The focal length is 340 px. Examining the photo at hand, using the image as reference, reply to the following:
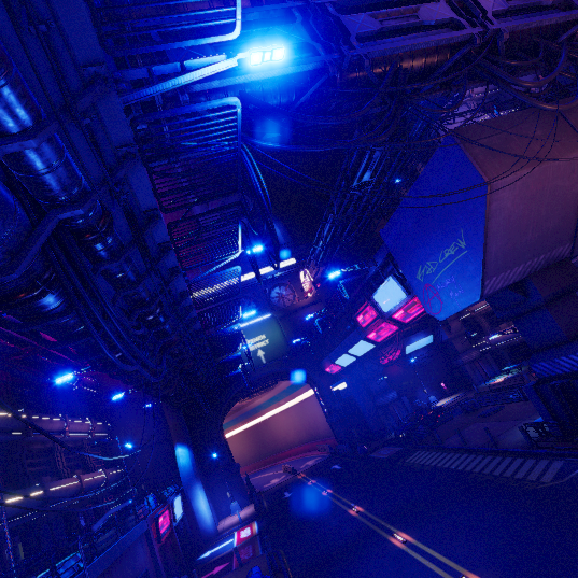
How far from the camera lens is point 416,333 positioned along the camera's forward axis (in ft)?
149

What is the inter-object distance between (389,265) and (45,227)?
19016 millimetres

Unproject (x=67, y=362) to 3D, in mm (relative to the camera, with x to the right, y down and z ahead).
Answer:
(-16776, 5615, 25897)

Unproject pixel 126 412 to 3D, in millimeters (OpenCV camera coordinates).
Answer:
(-17105, 13132, 35707)

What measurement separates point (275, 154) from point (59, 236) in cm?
7303

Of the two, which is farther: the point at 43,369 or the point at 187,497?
the point at 187,497

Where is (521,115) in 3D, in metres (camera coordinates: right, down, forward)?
(9.83, -7.27, 14.92)

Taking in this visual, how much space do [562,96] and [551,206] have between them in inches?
1272

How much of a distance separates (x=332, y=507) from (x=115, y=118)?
24.7 m

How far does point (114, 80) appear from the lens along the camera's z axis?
602 centimetres

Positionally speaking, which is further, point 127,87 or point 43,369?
point 43,369

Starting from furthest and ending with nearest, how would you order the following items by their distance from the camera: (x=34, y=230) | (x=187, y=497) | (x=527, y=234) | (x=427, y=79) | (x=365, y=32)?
(x=187, y=497), (x=527, y=234), (x=427, y=79), (x=365, y=32), (x=34, y=230)

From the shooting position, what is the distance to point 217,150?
830 cm

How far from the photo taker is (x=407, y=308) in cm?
2146

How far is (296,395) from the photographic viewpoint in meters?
53.3

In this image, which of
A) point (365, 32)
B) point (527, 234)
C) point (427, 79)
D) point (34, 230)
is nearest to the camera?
point (34, 230)

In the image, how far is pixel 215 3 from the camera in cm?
1003

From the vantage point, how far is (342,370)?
41633mm

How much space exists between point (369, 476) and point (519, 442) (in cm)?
1145

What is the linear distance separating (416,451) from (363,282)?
14.1 meters

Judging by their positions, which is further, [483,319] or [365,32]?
[483,319]

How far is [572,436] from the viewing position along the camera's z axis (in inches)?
613

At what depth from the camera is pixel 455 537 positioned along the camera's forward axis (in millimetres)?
12428
